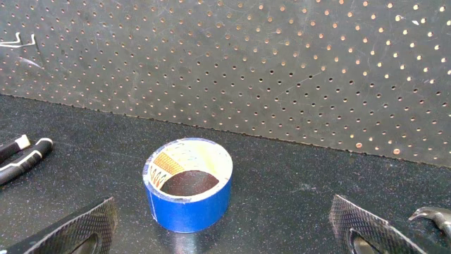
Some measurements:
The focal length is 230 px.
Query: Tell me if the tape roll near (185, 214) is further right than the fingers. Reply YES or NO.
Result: NO
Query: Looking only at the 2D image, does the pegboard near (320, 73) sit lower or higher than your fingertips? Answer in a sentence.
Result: The pegboard near (320, 73) is higher in the 2D image.
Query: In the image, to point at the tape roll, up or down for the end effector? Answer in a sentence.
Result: Move down in the image.
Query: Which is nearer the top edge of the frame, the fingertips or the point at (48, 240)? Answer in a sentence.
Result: The fingertips are nearer the top of the frame than the point at (48, 240).
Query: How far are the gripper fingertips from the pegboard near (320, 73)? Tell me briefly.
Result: My estimate: 252mm.
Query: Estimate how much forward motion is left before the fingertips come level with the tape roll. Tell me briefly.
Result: Approximately 73mm.
